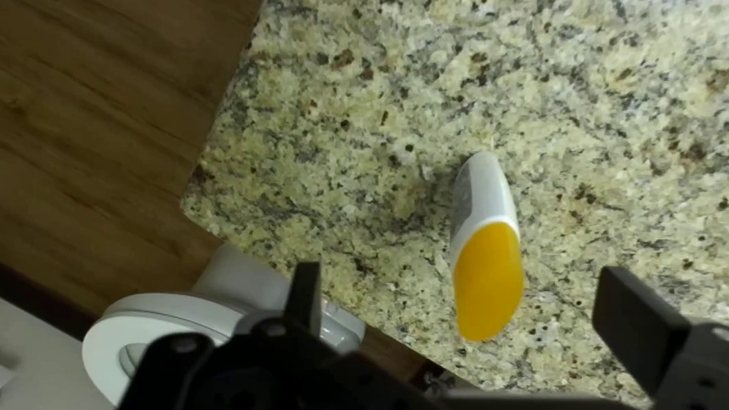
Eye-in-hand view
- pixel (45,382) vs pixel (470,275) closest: Pixel (470,275).
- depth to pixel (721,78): 24 centimetres.
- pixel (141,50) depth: 113 centimetres.
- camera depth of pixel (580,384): 32 centimetres.
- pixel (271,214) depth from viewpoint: 31 centimetres.
